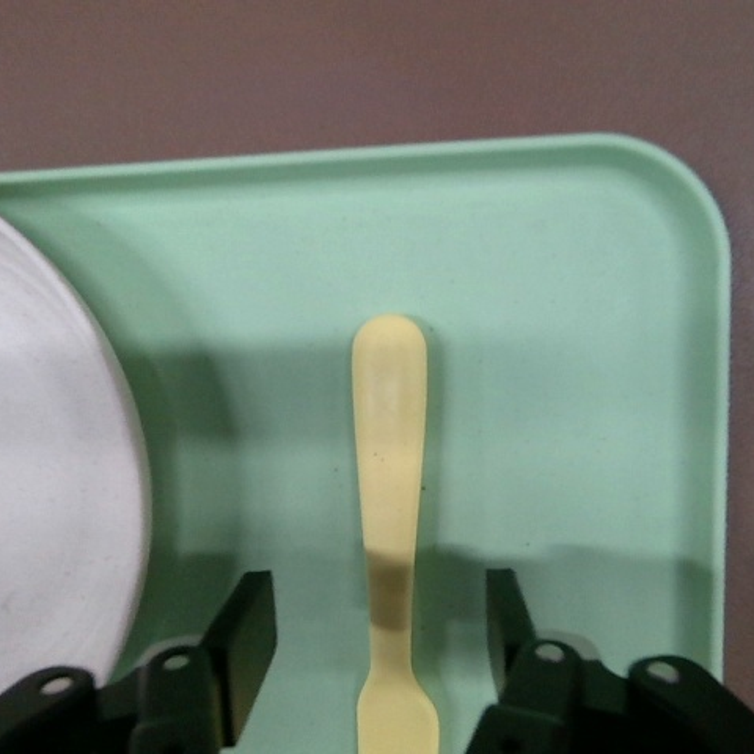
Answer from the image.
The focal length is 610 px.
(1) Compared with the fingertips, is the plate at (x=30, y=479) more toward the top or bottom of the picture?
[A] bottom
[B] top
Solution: B
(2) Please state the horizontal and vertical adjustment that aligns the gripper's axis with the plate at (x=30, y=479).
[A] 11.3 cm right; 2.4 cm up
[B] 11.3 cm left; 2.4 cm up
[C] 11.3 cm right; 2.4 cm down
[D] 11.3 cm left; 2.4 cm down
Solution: B
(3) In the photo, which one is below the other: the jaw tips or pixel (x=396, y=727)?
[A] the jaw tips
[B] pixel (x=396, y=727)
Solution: B
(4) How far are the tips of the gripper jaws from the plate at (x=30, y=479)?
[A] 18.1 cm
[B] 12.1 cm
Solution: B
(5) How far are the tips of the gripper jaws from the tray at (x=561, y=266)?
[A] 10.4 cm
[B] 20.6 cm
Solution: A
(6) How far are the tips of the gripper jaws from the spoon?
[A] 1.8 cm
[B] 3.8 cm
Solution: B
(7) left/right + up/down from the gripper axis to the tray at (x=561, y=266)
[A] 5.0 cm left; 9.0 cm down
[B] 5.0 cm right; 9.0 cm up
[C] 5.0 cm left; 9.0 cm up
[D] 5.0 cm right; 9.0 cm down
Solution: B
